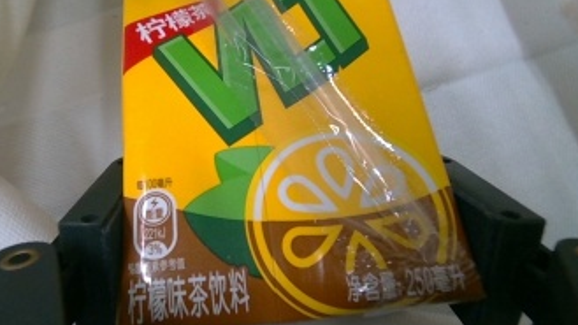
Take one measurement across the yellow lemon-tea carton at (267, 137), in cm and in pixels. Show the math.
True span ≈ 5.6 cm
Opposite edges: (123, 137), (433, 137)
Apparent span = 433 - 123 = 310 px
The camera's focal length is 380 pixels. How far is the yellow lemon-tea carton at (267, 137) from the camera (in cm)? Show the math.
Depth = focal length · true span / apparent span = 380 · 5.6 / 310 = 6.9 cm
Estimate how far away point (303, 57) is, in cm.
7.4
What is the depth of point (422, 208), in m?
0.06
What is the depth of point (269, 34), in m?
0.08
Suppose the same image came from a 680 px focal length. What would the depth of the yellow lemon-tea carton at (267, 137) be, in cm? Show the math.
Depth = focal length · true span / apparent span = 680 · 5.6 / 310 = 12.3 cm
